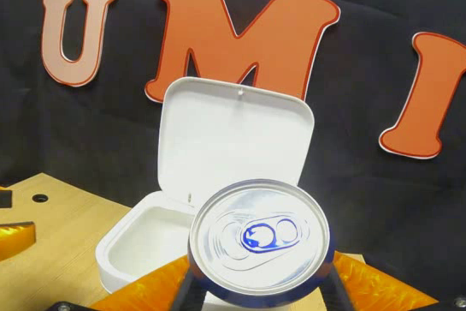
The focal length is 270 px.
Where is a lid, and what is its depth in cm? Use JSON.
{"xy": [234, 126], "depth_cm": 33.3}
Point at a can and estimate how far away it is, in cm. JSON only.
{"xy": [261, 248], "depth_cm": 10.9}
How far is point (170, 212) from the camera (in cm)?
34.7
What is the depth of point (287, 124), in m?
0.332
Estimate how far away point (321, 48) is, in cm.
43.0
